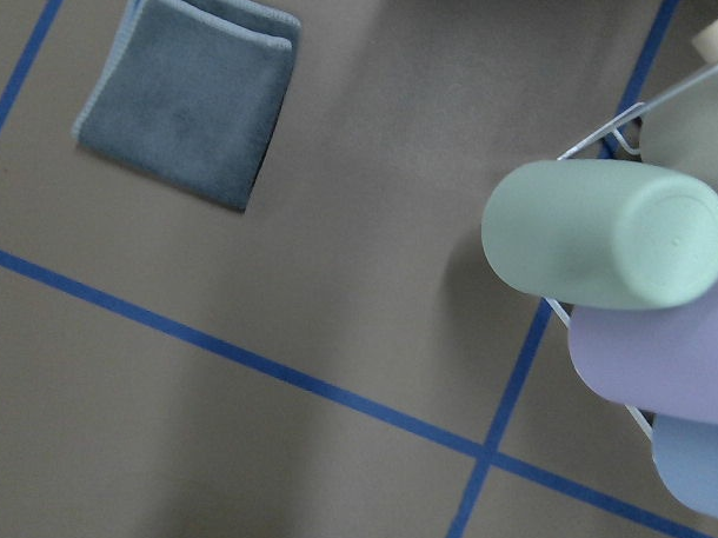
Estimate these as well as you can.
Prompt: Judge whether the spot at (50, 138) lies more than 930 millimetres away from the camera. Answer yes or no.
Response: No

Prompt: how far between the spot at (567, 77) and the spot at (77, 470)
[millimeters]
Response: 425 millimetres

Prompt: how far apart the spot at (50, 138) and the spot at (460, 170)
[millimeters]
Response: 283 millimetres

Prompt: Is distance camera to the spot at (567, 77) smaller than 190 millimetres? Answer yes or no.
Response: No

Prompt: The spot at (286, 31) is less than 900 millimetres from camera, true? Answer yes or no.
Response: Yes

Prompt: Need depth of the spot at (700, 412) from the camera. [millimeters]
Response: 237 millimetres

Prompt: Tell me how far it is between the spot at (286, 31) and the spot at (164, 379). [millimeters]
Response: 251 millimetres

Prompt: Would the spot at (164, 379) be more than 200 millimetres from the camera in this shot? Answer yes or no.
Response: Yes

